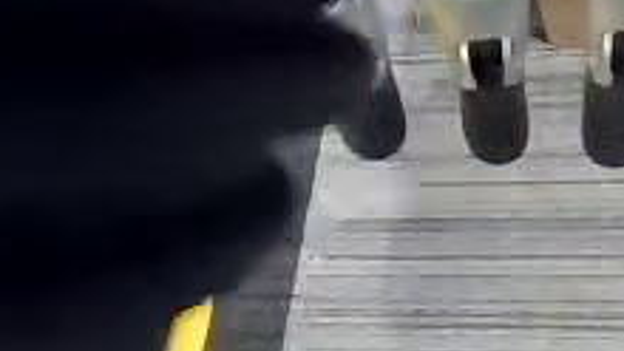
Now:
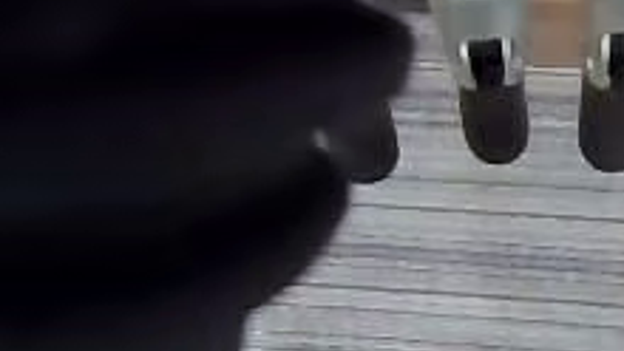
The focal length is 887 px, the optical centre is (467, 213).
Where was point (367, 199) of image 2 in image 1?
[460, 174]
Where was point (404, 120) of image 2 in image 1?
hidden
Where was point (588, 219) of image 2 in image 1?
out of view
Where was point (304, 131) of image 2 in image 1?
on the gripper
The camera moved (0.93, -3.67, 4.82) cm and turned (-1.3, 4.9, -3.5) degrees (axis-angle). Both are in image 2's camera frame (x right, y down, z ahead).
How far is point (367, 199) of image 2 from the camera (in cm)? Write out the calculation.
In image 1: (460, 174)
Lens distortion: small
With the camera's turn undone = (460, 174) rotated by (1.3, -4.9, 3.5) degrees = (387, 151)
Shift in y = 151 - 199 = -48 px
Pixels from centre = 151 - 213 = -62 px
Depth = (focal length × move down - pixels from centre × move ahead) / shift = (887 × (-3.67) - (-62) × 4.82) / (-48) = (-3255.29 - (-298.84)) / (-48) = -2956.45 / (-48) = 61.6 cm
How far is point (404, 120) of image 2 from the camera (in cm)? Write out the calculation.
In image 1: hidden, so can't triangulate
Estimated depth ≈ 62.9 cm
